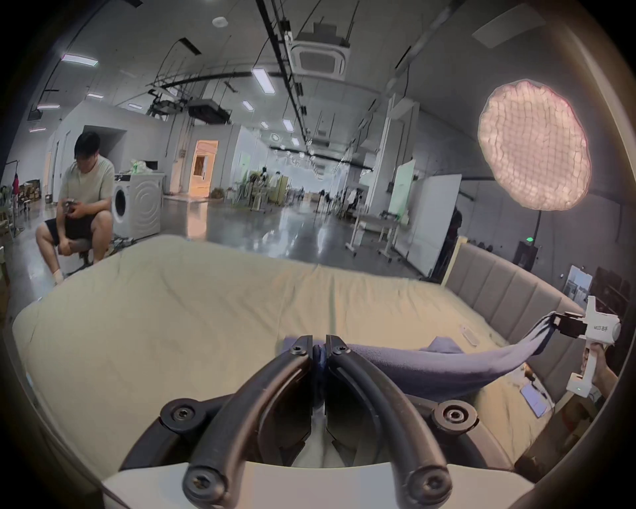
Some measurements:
### What's the distance to the spot at 270,241 from the camera position? Use metres. Round it. Leave out the unit.
3.0

### What's the distance to the spot at 295,124 from the camera position? Use metres. Round it. Leave out the unit.
6.2

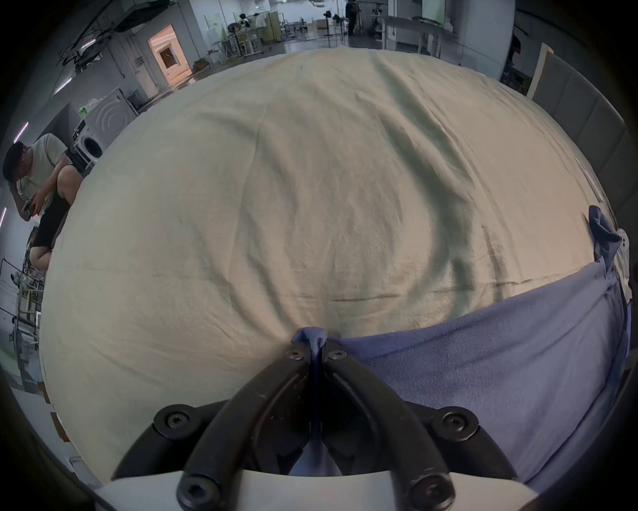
### What's the distance to the spot at 160,314 from the camera position? Use metres. Round it. Leave out the unit.
0.1

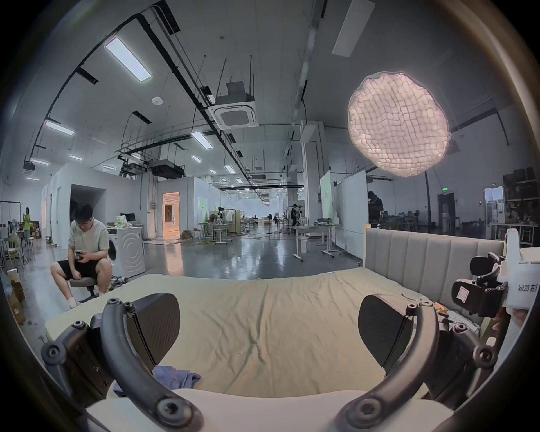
### What's the distance to the spot at 356,229 from the camera position? Use metres. Round it. Leave out the unit.
3.1

